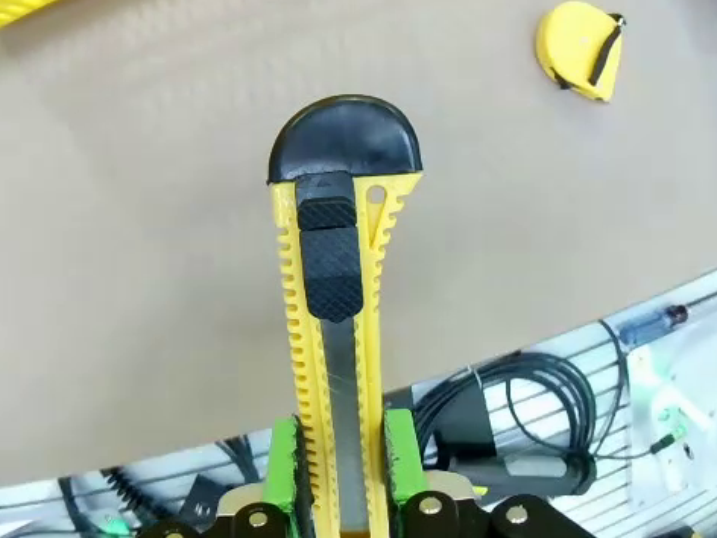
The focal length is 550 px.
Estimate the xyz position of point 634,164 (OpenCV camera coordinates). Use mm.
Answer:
(203, -76, 365)

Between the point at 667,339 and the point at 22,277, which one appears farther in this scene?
the point at 667,339

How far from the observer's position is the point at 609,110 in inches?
13.96

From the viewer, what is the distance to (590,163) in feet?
1.184

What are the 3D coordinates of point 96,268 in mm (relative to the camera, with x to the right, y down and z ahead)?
(-174, -1, 338)

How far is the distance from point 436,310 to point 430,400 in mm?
189

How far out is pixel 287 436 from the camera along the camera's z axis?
135 millimetres

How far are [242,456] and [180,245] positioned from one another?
25.9cm

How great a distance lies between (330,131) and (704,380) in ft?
1.888

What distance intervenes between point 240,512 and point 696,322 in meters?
0.611

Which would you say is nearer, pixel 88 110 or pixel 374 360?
pixel 374 360

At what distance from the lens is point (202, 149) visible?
13.01 inches

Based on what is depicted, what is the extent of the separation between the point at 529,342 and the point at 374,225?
29.2cm

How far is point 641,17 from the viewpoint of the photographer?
34.3 cm

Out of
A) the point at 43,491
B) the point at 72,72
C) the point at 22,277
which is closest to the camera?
the point at 72,72

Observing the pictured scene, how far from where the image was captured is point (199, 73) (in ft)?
1.049

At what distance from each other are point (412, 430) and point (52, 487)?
56.0cm

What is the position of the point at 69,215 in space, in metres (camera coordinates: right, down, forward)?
(-0.191, -0.037, 0.328)

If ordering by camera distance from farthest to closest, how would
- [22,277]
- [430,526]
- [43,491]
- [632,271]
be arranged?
[43,491] → [632,271] → [22,277] → [430,526]

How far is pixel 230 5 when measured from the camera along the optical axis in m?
0.313

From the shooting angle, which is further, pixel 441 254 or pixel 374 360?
pixel 441 254

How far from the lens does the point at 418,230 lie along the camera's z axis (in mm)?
357

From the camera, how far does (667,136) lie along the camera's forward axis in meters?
0.364
